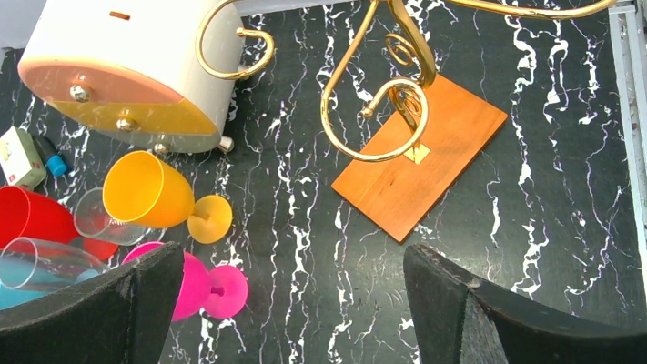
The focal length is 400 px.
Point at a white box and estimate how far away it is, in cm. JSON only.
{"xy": [15, 150], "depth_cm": 70.1}
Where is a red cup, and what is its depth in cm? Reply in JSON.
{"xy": [17, 214], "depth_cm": 53.0}
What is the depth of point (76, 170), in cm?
69.7
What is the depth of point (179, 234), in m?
0.604
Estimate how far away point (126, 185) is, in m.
0.477
